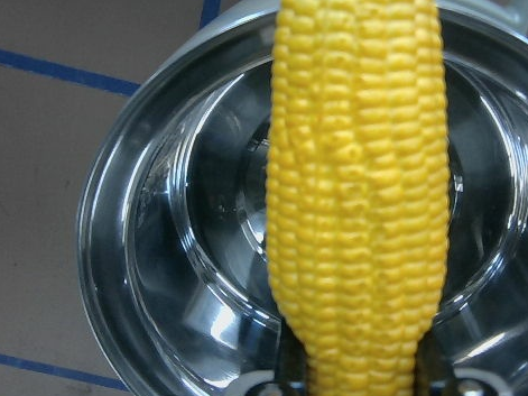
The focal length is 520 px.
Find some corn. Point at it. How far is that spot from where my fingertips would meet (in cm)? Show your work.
Where the fingertips would meet: pixel (353, 348), depth ≈ 16.0 cm
Corn: pixel (357, 185), depth ≈ 11.8 cm
Ahead = object depth - fingertip depth = 11.8 - 16.0 = -4.2 cm
Right of the fingertips ≈ -0.2 cm
Down from the fingertips ≈ -5.3 cm
Distance = sqrt(ahead^2 + right^2 + down^2) = sqrt((-4.2)^2 + (-0.2)^2 + (-5.3)^2) = 6.8 cm
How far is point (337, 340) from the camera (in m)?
0.128
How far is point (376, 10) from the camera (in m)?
0.112
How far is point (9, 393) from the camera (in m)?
0.425
